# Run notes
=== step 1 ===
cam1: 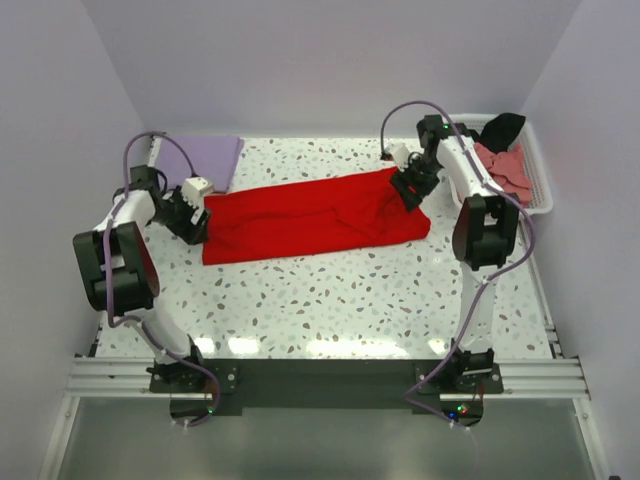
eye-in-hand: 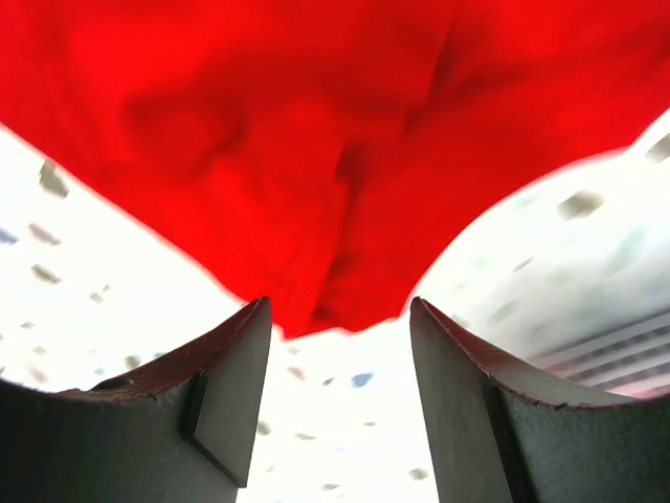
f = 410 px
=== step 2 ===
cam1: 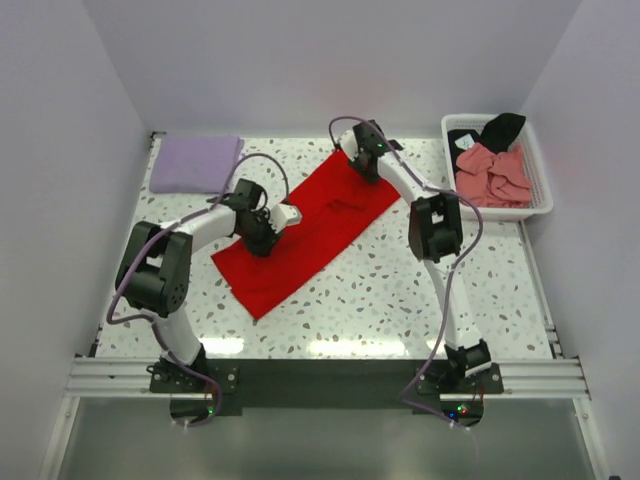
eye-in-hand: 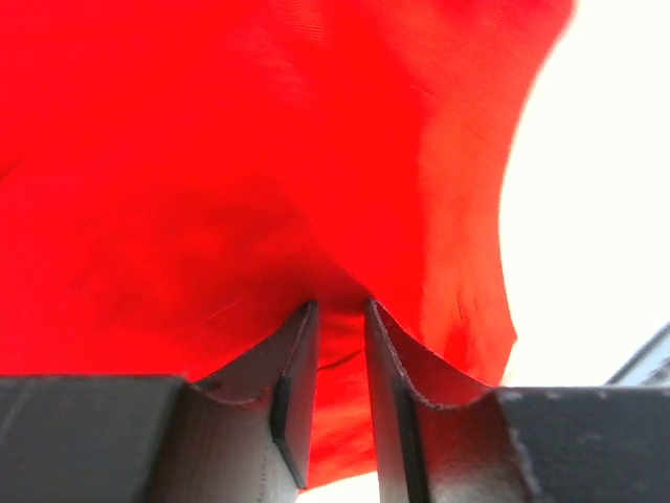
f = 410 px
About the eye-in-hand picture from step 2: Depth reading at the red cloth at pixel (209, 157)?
~0.116 meters

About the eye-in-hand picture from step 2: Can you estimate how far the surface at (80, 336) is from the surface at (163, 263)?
~0.033 meters

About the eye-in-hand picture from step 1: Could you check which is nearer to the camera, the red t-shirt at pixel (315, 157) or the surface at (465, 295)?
the red t-shirt at pixel (315, 157)

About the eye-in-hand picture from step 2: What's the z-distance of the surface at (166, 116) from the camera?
~0.108 meters

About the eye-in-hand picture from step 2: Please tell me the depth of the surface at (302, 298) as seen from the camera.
~0.145 meters

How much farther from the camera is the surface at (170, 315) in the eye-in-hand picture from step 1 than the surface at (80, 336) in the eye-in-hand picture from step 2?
0.140 meters

